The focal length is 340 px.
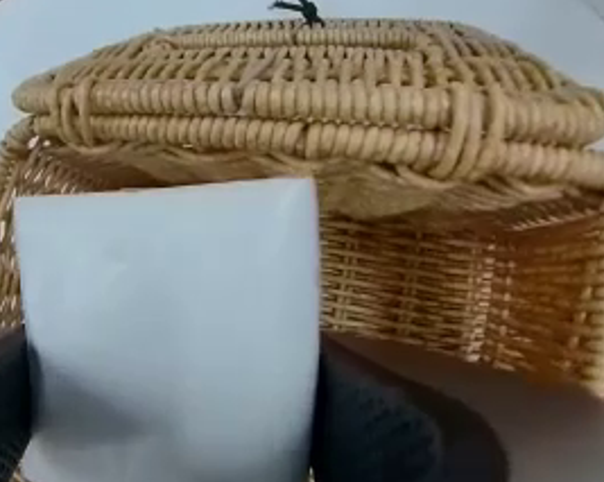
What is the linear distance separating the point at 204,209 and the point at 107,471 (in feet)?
0.229

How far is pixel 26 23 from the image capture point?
18.3 centimetres

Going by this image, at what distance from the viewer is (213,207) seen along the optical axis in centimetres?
6.5

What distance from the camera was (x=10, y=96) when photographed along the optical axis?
0.586 ft

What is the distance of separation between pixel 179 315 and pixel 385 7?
18.9cm

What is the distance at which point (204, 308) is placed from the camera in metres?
0.068

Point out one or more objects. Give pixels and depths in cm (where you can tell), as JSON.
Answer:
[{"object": "wicker basket", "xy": [528, 238]}, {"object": "white tissue pack", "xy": [173, 354], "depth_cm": 6.8}]

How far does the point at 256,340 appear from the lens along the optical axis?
7.3 cm

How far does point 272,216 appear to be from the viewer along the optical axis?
0.229ft

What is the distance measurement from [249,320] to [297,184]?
2.9 cm

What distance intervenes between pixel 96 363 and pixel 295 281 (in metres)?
0.046

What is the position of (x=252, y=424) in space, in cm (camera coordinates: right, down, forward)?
(-0.9, 4.2, 7.7)

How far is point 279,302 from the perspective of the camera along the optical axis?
0.240ft

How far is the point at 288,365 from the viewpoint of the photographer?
0.077 m

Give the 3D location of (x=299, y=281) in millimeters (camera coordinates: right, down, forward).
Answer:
(0, 8, 74)
